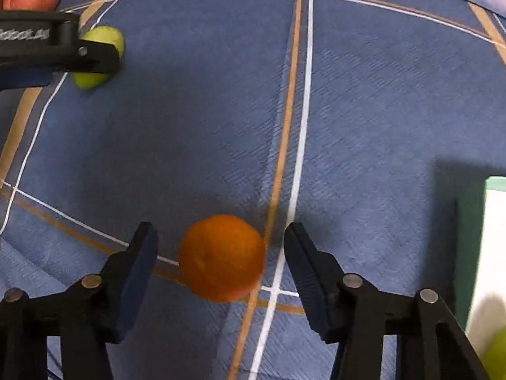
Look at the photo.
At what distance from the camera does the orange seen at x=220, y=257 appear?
About 10.1 cm.
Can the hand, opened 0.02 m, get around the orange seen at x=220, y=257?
No.
